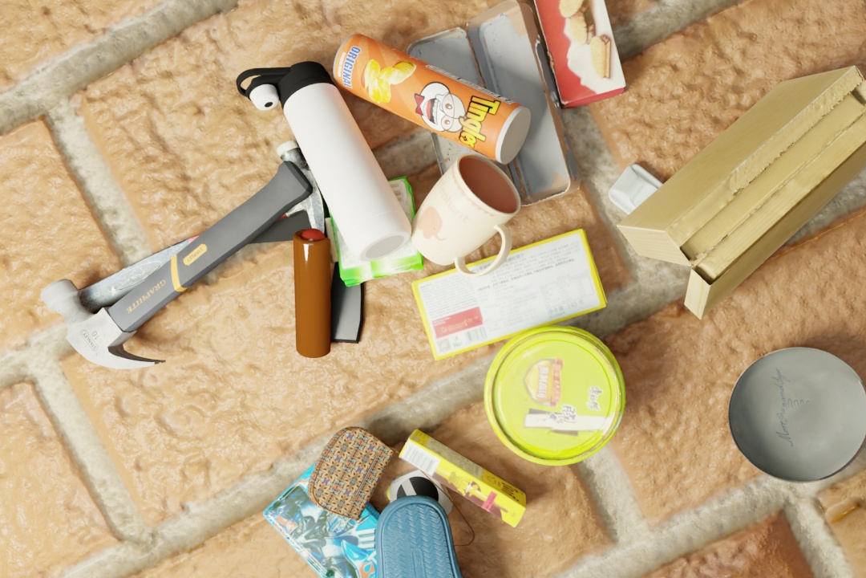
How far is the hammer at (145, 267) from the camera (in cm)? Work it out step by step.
Edges: (79, 291), (322, 203)
Actual size across the line of sight ≈ 29.3 cm
Size in the image = √((322 − 79)² + (291 − 203)²) = 258 px
Focal length ≈ 740 px
Depth = focal length × actual size / size in the image = 740 × 29.3 / 258 = 84.0 cm
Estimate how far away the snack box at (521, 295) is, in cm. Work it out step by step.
Edges: (422, 321), (595, 265)
Actual size across the line of sight ≈ 20.3 cm
Size in the image = √((595 − 422)² + (321 − 265)²) = 182 px
Depth = focal length × actual size / size in the image = 740 × 20.3 / 182 = 82.5 cm
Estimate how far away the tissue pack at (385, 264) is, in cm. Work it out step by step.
Edges: (394, 178), (414, 271)
Actual size across the line of sight ≈ 10.5 cm
Size in the image = √((414 − 394)² + (271 − 178)²) = 95 px
Depth = focal length × actual size / size in the image = 740 × 10.5 / 95 = 81.8 cm
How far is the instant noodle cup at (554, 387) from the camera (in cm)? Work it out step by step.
Edges: (484, 396), (626, 396)
Actual size across the line of sight ≈ 15.3 cm
Size in the image = 626 − 484 = 142 px
Depth = focal length × actual size / size in the image = 740 × 15.3 / 142 = 79.7 cm
